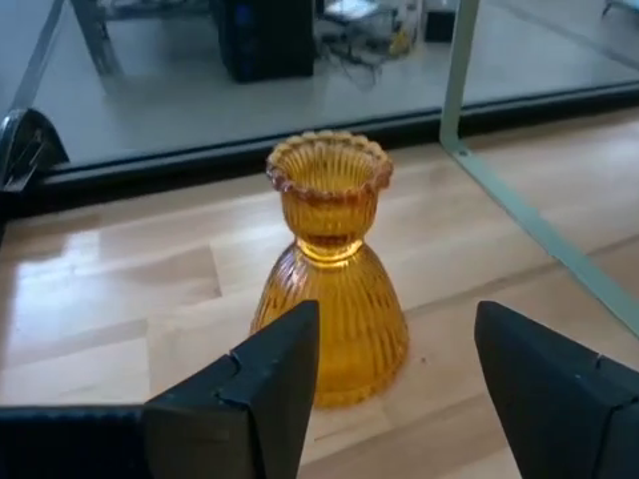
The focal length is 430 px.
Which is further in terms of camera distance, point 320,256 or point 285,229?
point 285,229

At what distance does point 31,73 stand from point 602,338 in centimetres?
289.0

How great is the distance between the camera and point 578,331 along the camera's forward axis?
0.637 ft

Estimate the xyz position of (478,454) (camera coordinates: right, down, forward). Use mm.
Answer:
(60, 81, 155)

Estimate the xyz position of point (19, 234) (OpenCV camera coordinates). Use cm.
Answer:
(-15.9, -0.2, 24.4)

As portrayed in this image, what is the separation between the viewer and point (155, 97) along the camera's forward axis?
88.62 inches

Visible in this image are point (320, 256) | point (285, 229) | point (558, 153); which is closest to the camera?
point (320, 256)

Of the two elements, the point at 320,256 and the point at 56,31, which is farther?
the point at 56,31

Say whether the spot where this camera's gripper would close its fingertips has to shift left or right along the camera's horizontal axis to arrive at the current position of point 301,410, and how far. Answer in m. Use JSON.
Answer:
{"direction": "left", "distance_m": 0.024}

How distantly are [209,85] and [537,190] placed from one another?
235.9 cm

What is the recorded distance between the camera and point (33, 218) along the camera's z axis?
253 millimetres

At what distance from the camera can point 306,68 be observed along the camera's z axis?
253.2 cm

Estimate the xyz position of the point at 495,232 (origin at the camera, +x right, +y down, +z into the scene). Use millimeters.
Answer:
(104, -4, 246)

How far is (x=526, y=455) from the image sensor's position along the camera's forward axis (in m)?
0.078

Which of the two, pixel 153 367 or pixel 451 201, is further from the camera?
pixel 451 201

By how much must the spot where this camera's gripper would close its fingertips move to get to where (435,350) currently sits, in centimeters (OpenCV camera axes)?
(3.2, 3.0, 8.0)

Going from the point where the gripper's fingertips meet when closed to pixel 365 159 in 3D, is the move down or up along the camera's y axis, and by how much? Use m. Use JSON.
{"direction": "up", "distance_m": 0.047}

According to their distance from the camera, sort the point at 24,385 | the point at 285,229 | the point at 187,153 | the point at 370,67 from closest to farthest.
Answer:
the point at 24,385 → the point at 285,229 → the point at 187,153 → the point at 370,67

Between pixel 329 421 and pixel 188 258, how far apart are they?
113mm

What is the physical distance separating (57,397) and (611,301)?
256mm

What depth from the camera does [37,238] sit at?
242 mm

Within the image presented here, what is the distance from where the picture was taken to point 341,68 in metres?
2.614

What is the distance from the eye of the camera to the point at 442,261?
229mm

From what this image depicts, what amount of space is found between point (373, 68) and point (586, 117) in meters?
2.459

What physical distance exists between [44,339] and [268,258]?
0.340 ft

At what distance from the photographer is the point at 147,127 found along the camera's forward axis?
2036mm

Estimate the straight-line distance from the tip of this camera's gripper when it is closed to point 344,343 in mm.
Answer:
54
